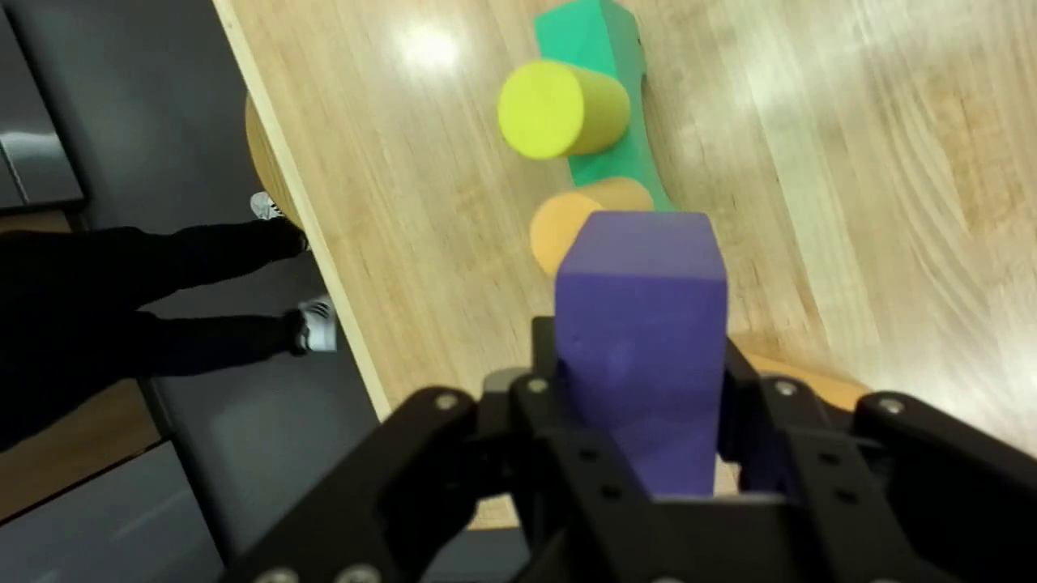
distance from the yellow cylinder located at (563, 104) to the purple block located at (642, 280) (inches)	4.9
